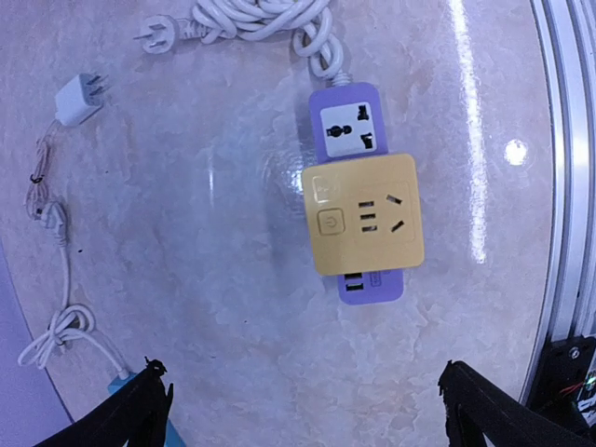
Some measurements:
Q1. If the picture were flipped upside down, would the purple power strip be above the white charger?
(A) yes
(B) no
A1. (A)

Q2. Once the picture is given a quarter turn to the right, is the purple power strip positioned higher or lower than the white charger?
(A) lower
(B) higher
A2. (A)

Q3. To slide the white charger toward the purple power strip, which way should I push it, left or right, from the camera's view?
(A) right
(B) left
A3. (A)

